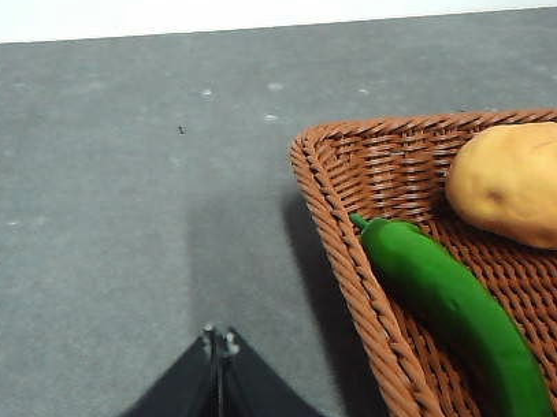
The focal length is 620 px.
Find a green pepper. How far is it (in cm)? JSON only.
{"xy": [423, 276], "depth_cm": 27.5}
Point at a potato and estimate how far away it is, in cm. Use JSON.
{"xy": [545, 185], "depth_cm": 29.7}
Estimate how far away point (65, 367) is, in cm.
28.6
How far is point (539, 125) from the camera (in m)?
0.324
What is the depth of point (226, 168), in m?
0.443
